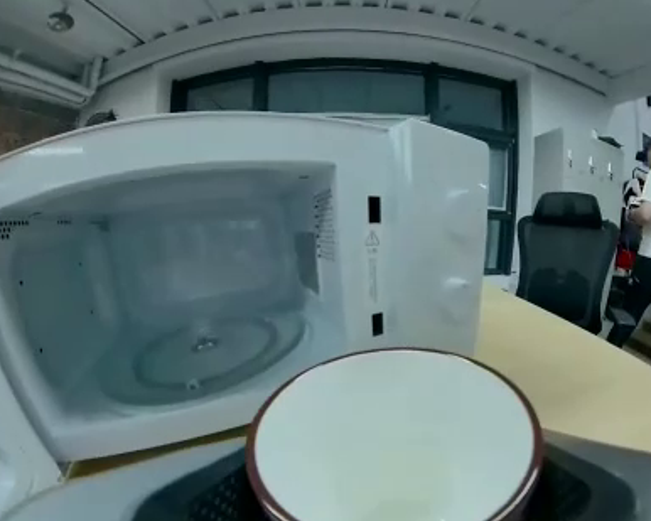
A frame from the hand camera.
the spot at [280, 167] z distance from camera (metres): 0.196
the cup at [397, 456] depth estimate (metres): 0.058
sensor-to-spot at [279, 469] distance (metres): 0.059
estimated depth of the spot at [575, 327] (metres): 0.312
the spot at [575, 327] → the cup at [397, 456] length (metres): 0.502
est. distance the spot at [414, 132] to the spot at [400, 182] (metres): 0.041
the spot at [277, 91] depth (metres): 2.030
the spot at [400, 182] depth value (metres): 0.198
